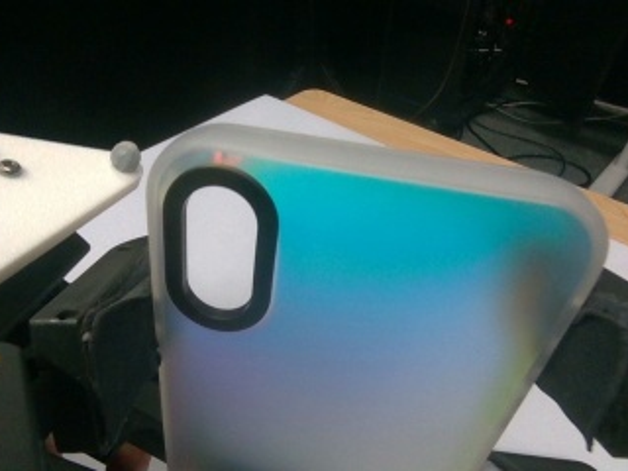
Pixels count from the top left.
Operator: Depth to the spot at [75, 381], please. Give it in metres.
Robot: Its depth is about 0.064 meters.
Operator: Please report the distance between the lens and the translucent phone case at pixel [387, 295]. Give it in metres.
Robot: Looks like 0.069 meters.
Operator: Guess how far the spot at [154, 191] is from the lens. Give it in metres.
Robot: 0.064 meters, roughly.
